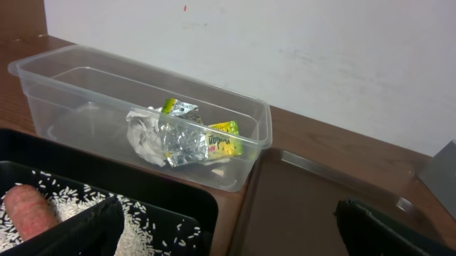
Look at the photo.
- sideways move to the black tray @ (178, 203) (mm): left: 60
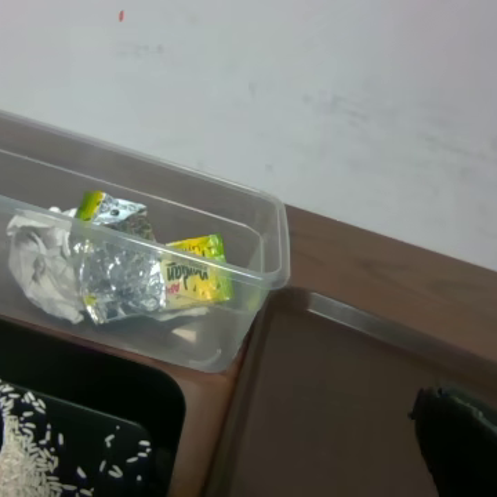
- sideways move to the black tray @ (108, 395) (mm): left: 60
